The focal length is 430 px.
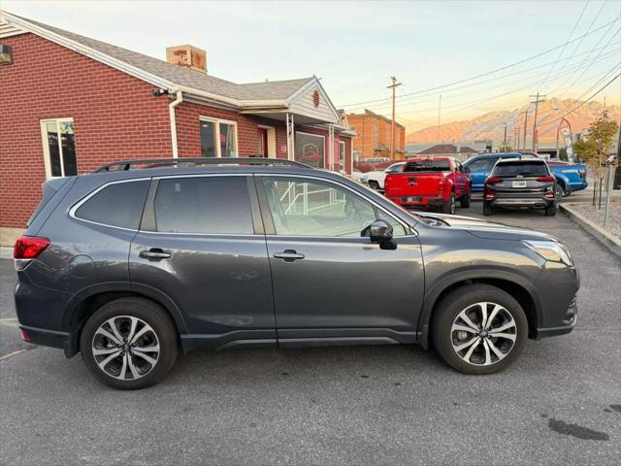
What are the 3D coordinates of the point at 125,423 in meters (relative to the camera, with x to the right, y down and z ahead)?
(-1.29, 1.34, 3.03)

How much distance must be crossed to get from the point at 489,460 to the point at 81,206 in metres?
3.42

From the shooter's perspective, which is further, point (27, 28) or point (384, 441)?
point (27, 28)

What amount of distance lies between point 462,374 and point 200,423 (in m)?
2.10

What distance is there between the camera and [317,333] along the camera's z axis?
3.45m

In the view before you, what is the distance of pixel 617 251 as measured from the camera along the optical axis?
759 cm

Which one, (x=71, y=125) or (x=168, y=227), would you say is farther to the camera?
(x=71, y=125)

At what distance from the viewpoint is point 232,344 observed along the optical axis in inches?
136

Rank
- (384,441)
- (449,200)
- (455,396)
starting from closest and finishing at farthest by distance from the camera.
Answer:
1. (384,441)
2. (455,396)
3. (449,200)

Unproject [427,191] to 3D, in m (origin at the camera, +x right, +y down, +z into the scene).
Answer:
(3.07, -1.08, 11.38)

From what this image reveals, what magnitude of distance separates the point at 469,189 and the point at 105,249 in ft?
43.3

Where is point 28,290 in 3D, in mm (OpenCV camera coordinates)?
(-2209, 453, 3395)

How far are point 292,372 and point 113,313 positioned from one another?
1539mm

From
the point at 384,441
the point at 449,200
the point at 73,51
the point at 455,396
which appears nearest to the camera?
the point at 384,441

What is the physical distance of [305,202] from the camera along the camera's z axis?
153 inches

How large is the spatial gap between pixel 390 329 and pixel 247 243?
133cm

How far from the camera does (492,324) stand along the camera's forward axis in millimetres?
3541

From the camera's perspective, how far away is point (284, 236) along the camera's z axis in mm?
3418

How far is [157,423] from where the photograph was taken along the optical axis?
303 centimetres

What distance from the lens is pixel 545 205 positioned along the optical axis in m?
11.6

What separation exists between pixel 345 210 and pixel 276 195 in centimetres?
61

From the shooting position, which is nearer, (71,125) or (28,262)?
(28,262)

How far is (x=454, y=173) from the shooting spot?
12625 mm
